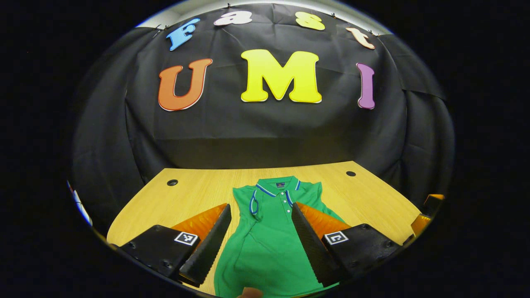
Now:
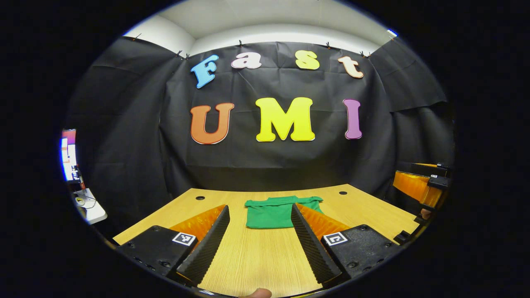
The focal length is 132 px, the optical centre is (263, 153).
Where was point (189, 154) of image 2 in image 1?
[157, 125]
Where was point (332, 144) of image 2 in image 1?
[341, 111]
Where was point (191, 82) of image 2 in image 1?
[165, 47]
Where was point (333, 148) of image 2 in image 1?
[342, 115]
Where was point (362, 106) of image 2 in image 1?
[376, 75]
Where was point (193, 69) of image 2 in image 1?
[169, 35]
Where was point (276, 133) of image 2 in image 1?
[269, 90]
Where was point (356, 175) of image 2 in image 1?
[365, 151]
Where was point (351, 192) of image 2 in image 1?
[359, 173]
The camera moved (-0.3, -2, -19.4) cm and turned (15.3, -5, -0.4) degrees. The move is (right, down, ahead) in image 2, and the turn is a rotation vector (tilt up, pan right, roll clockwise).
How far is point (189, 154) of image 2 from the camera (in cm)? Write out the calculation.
Match in image 1: (157, 125)
Lens distortion: too large to triangulate
Depth: about 73.8 cm
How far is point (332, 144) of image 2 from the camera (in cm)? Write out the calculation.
Match in image 1: (341, 111)
Lens distortion: too large to triangulate
Depth: about 69.5 cm
